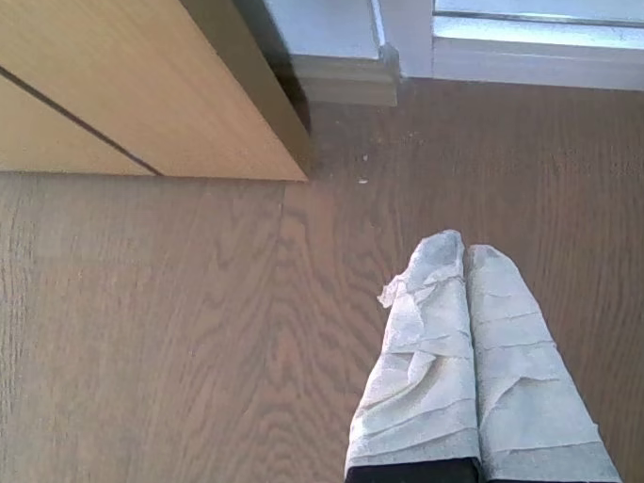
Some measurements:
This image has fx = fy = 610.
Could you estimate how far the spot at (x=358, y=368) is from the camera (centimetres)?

60.1 cm or so.

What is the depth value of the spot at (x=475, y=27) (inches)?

The spot at (x=475, y=27) sits about 22.8 in away.

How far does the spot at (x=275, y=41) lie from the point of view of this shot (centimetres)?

I'd estimate 56.9 cm.

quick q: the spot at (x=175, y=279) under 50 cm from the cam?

No.

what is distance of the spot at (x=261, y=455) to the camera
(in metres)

Roughly 0.602 m from the viewpoint.

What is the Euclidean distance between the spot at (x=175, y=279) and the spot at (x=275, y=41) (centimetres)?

It's about 25.6 cm.

